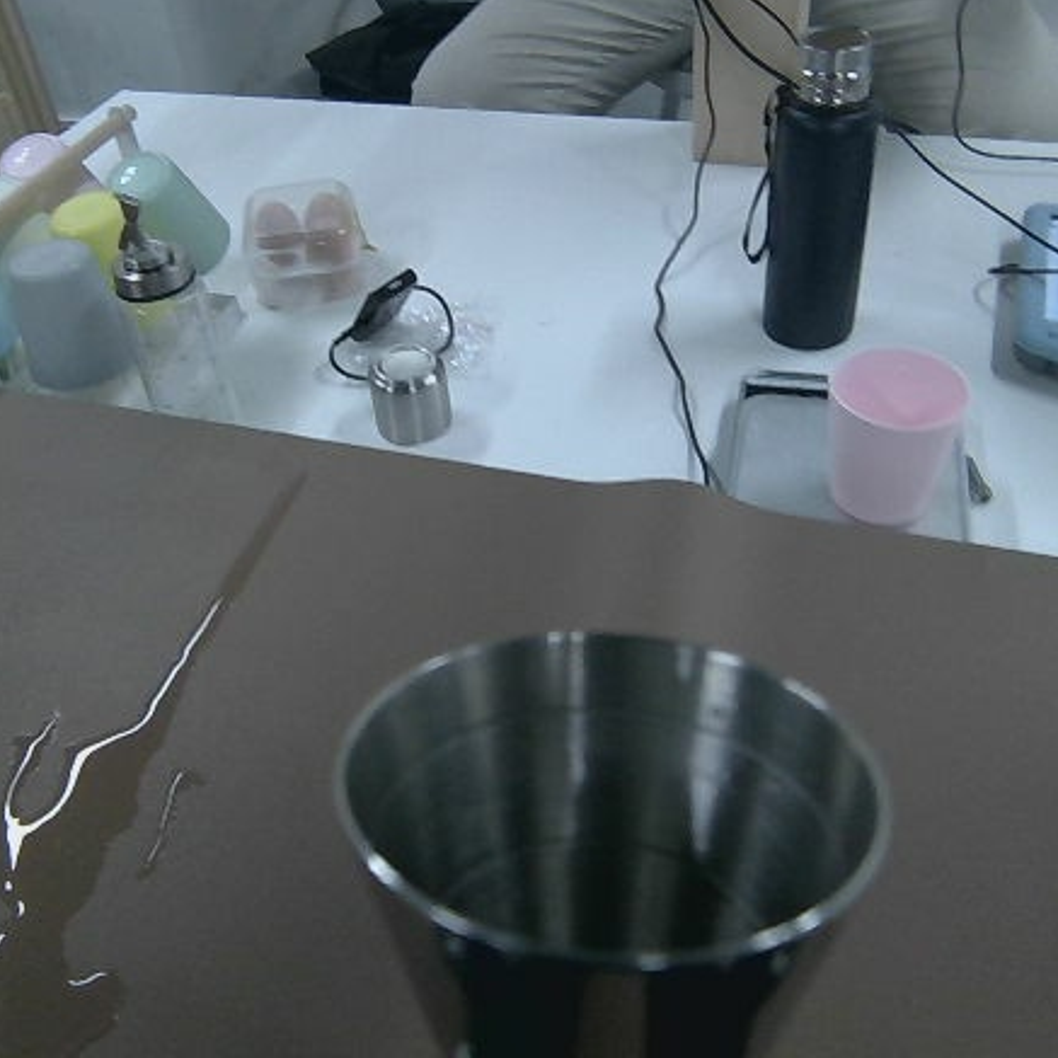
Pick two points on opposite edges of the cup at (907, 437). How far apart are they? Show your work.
Real span ≈ 6.7 cm
Endpoints: (829, 437), (957, 437)
Span in pixels = 957 − 829 = 128 px
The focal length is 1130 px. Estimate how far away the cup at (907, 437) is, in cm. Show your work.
Depth = focal length × real span ÷ span in pixels = 1130 × 6.7 ÷ 128 = 59.1 cm
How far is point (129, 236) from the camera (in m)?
0.707
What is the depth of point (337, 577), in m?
0.580
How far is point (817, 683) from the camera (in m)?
0.501
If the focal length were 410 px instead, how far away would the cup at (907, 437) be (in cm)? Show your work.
Depth = focal length × real span ÷ span in pixels = 410 × 6.7 ÷ 128 = 21.5 cm
